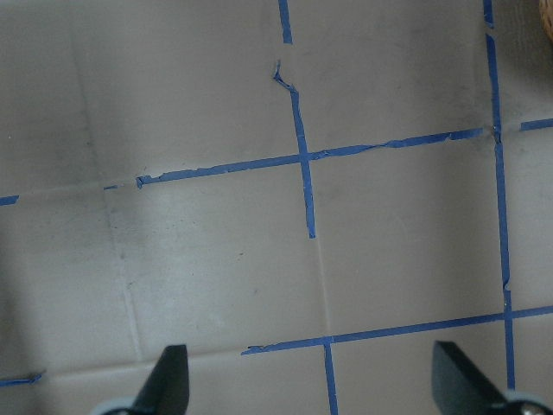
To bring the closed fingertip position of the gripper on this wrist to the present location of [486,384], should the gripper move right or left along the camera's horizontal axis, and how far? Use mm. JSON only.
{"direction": "right", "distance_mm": 48}

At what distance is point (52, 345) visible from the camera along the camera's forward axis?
52.1 cm

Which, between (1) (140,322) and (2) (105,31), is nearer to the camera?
(2) (105,31)

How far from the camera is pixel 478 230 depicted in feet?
1.644

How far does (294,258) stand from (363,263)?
0.289 feet

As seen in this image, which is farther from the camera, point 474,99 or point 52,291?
point 52,291

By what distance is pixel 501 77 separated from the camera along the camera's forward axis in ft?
1.560

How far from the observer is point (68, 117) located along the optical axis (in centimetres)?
48.1

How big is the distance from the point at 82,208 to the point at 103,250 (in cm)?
5.8

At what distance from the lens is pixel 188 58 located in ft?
1.548

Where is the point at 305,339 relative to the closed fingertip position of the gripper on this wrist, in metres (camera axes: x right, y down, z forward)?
(0.020, 0.115, 0.361)

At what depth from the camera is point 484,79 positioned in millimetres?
476

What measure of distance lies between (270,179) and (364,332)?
0.765 ft

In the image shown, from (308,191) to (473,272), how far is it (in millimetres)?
237

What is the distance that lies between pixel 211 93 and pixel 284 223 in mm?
180

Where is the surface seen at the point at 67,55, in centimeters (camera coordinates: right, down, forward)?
(-25.3, -17.6, 47.1)

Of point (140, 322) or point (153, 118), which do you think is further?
point (140, 322)

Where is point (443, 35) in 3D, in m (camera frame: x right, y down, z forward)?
(0.190, -0.199, 0.469)

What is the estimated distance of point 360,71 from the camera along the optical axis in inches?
18.67

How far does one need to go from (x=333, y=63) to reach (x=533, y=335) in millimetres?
434

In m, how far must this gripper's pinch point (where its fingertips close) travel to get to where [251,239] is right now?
0.346

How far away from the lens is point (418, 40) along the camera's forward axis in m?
0.469

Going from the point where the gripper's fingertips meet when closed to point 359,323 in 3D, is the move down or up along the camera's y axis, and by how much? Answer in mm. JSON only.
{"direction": "down", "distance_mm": 94}

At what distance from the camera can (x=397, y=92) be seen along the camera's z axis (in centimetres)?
47.8

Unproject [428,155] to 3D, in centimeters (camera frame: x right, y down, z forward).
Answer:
(17.9, -6.1, 48.8)
